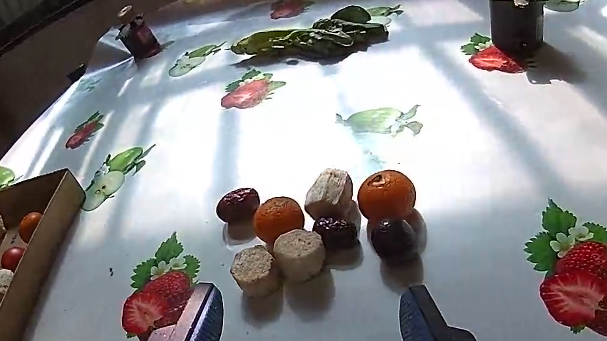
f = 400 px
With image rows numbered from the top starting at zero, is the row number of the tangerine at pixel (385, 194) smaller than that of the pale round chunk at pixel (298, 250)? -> Yes.
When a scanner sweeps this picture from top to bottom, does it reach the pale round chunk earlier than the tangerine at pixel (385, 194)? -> No.
